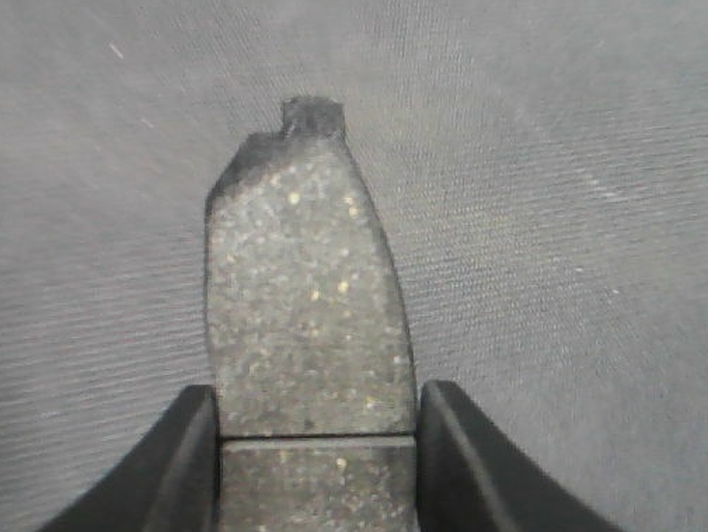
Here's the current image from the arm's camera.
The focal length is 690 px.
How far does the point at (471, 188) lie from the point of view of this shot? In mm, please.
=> 246 mm.
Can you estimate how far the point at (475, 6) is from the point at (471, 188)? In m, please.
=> 0.072 m.
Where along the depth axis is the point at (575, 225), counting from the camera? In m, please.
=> 0.254 m.
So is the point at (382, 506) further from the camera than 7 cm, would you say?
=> Yes.
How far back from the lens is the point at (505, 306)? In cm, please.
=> 24.1 cm.
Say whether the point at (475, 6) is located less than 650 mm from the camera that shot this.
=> Yes.
